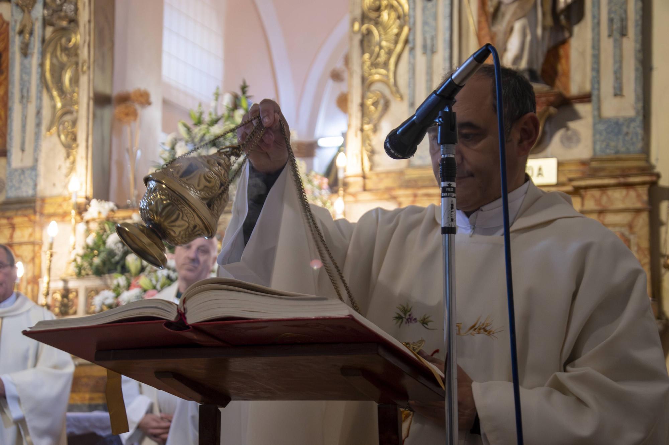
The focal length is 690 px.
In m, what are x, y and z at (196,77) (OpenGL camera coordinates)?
(-2.10, 2.22, -10.49)

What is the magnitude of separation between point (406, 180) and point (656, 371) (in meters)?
3.95

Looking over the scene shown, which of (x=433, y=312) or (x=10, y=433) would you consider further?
(x=10, y=433)

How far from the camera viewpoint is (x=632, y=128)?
5188mm

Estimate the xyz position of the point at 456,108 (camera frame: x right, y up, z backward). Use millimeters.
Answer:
(385, 360, -2172)

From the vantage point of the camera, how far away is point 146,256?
160 centimetres

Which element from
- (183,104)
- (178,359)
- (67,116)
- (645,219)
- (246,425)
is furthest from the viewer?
(183,104)

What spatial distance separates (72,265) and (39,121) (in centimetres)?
166

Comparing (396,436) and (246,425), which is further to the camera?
(246,425)

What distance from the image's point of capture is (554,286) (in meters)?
2.03

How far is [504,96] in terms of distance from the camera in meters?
2.24

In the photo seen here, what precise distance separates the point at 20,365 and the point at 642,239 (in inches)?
192

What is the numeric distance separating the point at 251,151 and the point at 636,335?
1.23 metres

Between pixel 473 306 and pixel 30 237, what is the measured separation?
20.4ft

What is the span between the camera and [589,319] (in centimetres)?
196

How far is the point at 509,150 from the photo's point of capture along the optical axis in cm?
225

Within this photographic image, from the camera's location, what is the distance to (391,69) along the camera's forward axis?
19.3 feet

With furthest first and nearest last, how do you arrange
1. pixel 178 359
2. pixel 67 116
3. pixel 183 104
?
pixel 183 104 > pixel 67 116 > pixel 178 359

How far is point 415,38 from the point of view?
586cm

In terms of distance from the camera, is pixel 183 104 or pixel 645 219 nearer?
pixel 645 219

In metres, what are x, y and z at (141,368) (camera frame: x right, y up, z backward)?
(-0.42, -0.32, -1.51)

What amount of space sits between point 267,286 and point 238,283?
86 cm

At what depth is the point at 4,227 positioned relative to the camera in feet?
23.9
